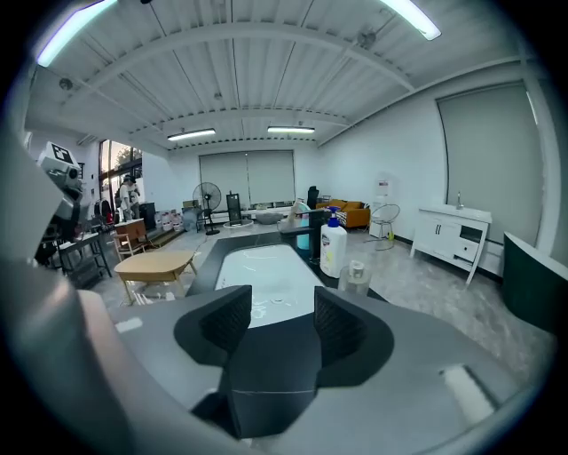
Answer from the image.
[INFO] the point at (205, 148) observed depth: 412 centimeters
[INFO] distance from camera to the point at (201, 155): 416 centimeters
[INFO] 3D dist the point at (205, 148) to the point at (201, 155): 26 centimeters
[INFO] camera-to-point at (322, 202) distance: 478 centimeters
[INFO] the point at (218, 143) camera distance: 417 centimeters
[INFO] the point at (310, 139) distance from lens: 462 centimeters
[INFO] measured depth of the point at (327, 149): 437 centimeters
